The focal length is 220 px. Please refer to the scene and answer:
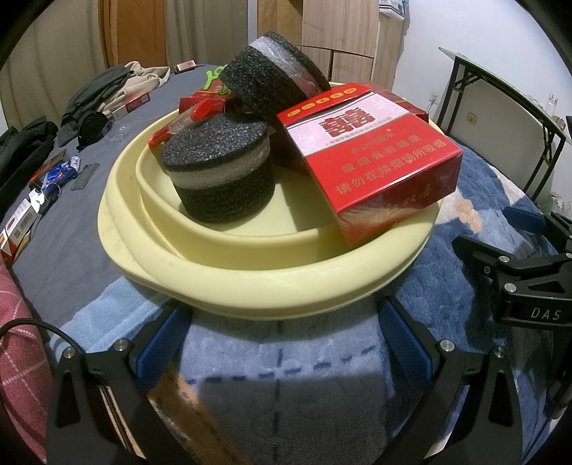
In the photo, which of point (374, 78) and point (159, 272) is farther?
point (374, 78)

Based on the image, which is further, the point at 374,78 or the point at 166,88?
the point at 374,78

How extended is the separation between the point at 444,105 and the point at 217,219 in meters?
1.62

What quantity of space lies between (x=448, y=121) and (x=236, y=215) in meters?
1.92

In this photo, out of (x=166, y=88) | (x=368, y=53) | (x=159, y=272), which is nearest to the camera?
(x=159, y=272)

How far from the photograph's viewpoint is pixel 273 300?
0.217 feet

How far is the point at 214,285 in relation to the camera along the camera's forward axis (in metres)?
0.07

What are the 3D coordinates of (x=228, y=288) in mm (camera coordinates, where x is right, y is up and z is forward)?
(-17, -17, 68)

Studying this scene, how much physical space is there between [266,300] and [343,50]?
1810 millimetres

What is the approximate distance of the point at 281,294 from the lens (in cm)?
6.6

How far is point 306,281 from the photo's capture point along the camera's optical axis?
0.07 m

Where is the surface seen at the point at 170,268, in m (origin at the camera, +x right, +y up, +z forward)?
(-0.041, -0.012, 0.073)

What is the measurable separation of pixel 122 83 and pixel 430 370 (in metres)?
0.59

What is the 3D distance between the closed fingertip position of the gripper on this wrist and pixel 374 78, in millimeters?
1723

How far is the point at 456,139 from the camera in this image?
48.26 inches

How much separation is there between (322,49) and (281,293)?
1.89 m

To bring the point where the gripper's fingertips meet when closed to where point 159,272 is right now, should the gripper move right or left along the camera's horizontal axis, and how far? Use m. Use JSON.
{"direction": "left", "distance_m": 0.046}

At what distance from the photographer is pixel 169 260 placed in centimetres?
7.4

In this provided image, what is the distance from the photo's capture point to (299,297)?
6.6 cm

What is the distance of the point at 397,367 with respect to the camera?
0.08 m

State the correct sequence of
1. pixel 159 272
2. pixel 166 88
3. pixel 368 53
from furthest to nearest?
pixel 368 53
pixel 166 88
pixel 159 272

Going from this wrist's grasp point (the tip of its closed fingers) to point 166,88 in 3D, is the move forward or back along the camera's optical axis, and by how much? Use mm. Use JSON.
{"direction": "forward", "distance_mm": 217}

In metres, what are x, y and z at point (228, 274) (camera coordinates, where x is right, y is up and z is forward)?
(-0.017, -0.012, 0.070)

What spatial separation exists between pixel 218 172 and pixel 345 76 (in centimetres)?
175.3

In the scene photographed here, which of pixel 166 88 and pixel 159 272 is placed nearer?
pixel 159 272

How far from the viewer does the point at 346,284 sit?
2.62 inches

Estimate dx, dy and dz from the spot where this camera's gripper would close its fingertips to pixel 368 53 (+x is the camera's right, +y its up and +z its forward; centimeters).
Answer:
(60.0, 130.2, 93.5)
